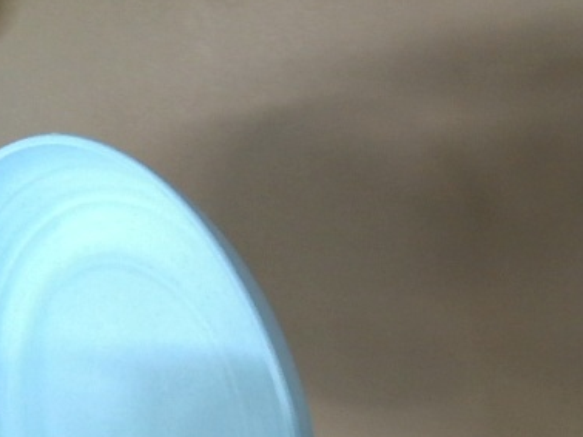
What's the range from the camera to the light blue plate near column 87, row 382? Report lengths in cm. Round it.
Somewhere near 21 centimeters.
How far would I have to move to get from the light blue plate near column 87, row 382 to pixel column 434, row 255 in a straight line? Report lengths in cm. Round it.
About 21 centimeters.
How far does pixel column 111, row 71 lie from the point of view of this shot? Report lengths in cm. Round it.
Close to 44 centimeters.
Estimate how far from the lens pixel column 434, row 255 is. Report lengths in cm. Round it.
Maybe 35 centimeters.
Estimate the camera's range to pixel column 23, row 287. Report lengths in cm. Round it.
Roughly 22 centimeters from the viewpoint.
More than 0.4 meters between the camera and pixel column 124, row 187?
no
